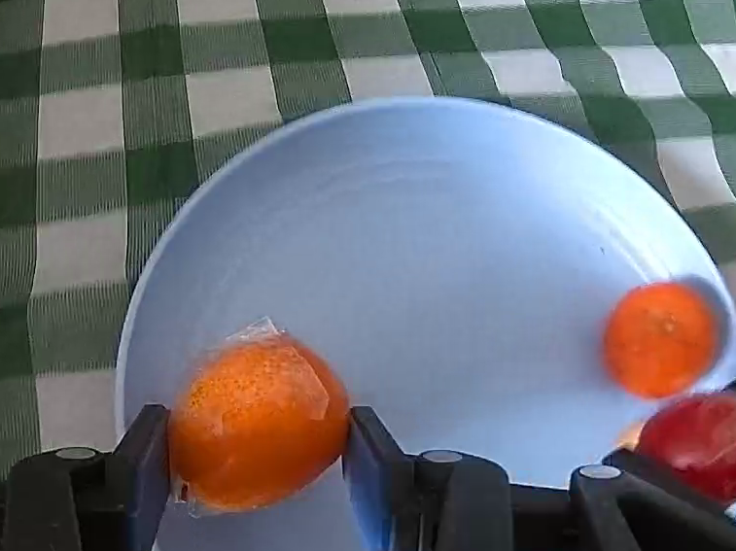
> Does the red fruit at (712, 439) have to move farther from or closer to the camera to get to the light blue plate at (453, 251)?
farther
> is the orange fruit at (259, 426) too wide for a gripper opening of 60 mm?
no
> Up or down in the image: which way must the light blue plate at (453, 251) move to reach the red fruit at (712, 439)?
down
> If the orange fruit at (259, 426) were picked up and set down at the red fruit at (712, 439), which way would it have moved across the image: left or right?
right
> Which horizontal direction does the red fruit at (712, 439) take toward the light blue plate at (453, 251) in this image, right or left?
left
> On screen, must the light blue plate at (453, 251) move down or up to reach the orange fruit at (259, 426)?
down
